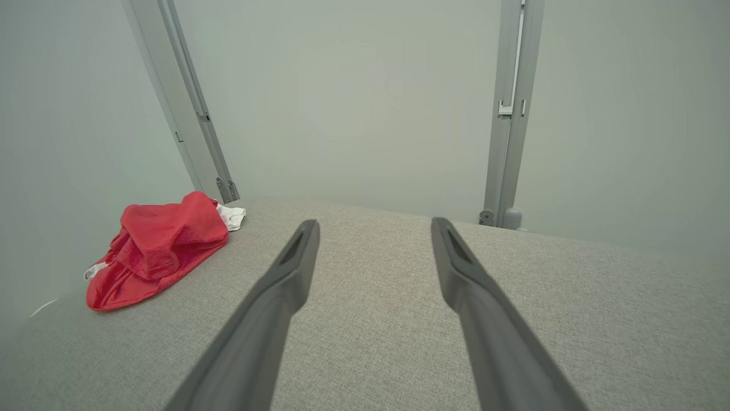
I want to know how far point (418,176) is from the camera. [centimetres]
Approximately 75.7 centimetres
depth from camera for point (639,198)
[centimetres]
Approximately 56.2 centimetres
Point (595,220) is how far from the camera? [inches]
Approximately 24.4 inches
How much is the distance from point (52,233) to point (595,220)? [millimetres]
Approximately 1336 millimetres
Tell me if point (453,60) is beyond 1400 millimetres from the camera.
No
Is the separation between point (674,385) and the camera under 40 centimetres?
Yes
